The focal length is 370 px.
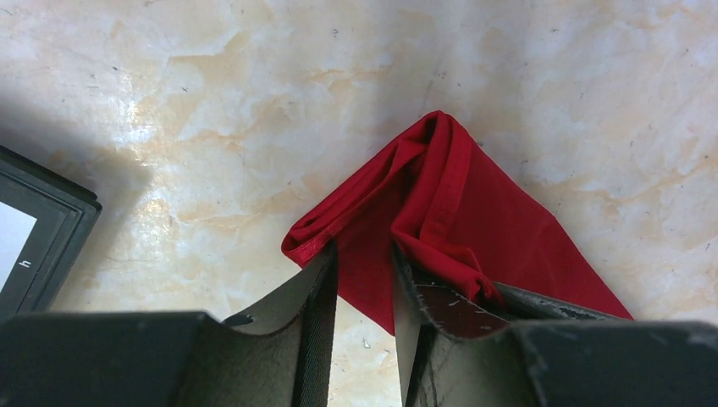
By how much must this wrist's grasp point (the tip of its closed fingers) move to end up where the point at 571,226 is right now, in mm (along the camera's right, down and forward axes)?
(95, -9, 18)

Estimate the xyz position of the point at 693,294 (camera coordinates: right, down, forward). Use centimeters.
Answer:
(17.2, 4.8, 19.0)

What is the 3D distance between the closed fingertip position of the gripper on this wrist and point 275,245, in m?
0.038

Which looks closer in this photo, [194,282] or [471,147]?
[471,147]

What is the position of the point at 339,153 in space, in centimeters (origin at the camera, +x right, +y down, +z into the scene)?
(-1.0, -2.0, 14.4)

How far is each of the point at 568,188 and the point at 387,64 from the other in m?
0.097

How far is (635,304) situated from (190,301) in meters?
0.220

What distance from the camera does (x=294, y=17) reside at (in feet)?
0.414

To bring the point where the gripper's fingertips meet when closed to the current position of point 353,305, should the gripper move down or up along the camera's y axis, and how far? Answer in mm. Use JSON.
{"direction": "down", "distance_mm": 25}

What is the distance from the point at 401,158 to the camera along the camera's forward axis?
0.453ft

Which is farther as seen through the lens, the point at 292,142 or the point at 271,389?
the point at 292,142

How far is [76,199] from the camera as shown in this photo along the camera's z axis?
119 millimetres

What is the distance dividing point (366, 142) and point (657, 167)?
132 mm

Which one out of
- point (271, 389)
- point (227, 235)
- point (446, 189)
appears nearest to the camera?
point (271, 389)

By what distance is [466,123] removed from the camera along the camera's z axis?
5.74 inches

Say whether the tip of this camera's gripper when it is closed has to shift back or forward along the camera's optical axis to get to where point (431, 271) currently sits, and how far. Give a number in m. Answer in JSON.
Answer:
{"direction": "back", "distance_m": 0.041}

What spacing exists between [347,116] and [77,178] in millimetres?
105

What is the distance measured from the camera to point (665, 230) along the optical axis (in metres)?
0.174

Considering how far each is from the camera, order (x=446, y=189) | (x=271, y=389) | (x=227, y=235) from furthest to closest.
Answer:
1. (x=227, y=235)
2. (x=446, y=189)
3. (x=271, y=389)

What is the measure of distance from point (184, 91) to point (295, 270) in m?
0.083

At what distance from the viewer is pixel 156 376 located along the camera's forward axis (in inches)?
1.17

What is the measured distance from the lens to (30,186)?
0.381ft

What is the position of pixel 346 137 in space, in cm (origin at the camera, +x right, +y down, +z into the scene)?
(-0.7, -2.6, 14.3)

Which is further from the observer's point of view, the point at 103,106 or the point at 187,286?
the point at 187,286

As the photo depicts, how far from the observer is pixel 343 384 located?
0.186 meters

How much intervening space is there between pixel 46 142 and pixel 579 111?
0.205m

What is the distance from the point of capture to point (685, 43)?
14.4 cm
